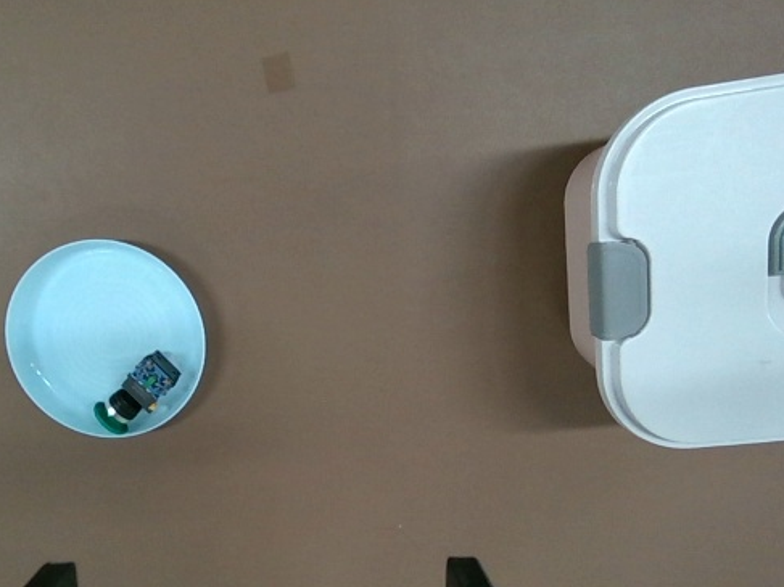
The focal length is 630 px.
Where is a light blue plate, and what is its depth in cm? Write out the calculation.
Pixel: (99, 304)
Opposite edges: (7, 338), (205, 338)
Span in the image = 205 - 7 = 198 px
Real span: about 18.4 cm
Distance from the camera = focal length * real span / span in the image = 630 * 18.4 / 198 = 58.5 cm
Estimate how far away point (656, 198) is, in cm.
39.2
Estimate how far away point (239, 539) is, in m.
0.624
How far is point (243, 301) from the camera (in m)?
0.573
